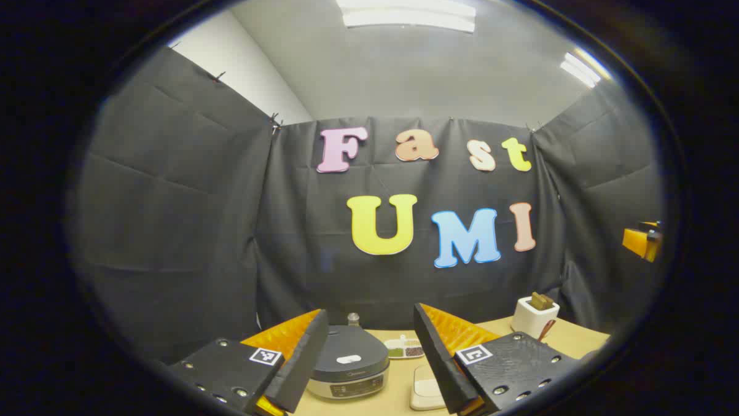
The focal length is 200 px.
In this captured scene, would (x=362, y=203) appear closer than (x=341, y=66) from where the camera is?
Yes

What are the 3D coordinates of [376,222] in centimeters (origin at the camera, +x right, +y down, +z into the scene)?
(3.3, 8.2, 95.9)

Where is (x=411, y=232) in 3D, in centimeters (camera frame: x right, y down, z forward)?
(20.3, 13.3, 91.5)

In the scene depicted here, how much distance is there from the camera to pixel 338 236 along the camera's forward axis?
965 millimetres

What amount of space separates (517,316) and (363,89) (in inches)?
128.73

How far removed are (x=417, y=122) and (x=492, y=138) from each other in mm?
523

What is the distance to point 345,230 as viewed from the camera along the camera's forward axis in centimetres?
96.9

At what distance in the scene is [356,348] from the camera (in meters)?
0.374

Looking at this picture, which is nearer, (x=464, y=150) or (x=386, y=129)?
(x=464, y=150)

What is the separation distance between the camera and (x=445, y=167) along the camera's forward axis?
39.62 inches

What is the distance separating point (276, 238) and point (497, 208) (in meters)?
1.225

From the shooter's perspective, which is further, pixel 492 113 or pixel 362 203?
pixel 492 113

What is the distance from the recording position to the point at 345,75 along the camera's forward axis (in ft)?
7.427

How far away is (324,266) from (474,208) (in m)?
0.834

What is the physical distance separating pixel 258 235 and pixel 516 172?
5.292ft

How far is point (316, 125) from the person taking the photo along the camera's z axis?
123.7cm

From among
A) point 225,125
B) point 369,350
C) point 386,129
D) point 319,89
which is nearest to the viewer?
point 369,350

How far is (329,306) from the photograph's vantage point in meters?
0.858

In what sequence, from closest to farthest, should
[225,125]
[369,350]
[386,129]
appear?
[369,350] < [225,125] < [386,129]

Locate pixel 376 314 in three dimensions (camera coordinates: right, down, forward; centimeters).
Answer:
(3.2, 58.3, 82.1)

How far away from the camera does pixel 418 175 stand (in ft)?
3.325

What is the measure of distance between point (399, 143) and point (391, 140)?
0.062m

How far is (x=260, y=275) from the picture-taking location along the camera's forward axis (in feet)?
3.084
